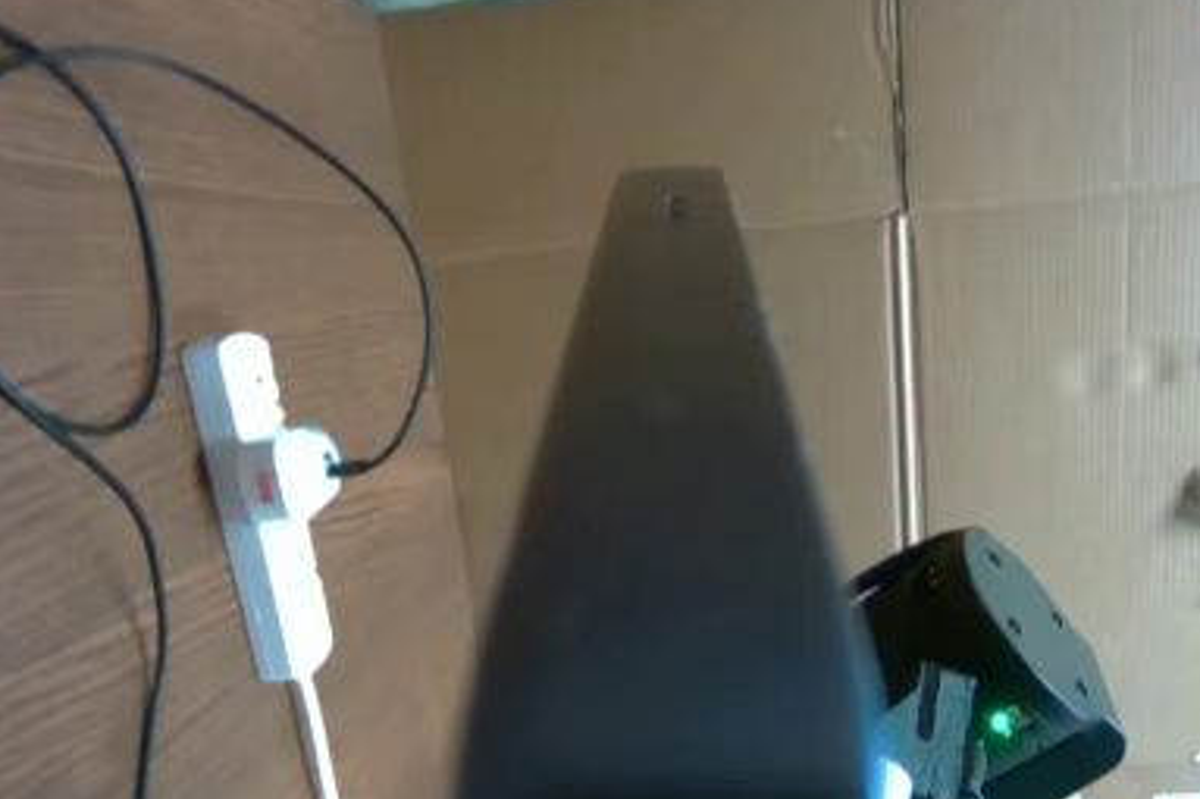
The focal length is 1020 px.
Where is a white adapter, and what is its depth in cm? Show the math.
Location: (274, 462)
Edge pixels: (242, 334), (320, 663)
Size in the image = √((320 - 242)² + (663 - 334)²) = 338 px
Real size ≈ 20.4 cm
Distance from the camera = focal length × real size / size in the image = 1020 × 20.4 / 338 = 61.6 cm
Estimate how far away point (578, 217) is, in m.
0.93
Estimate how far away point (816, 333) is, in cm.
93.2
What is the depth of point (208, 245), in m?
0.59
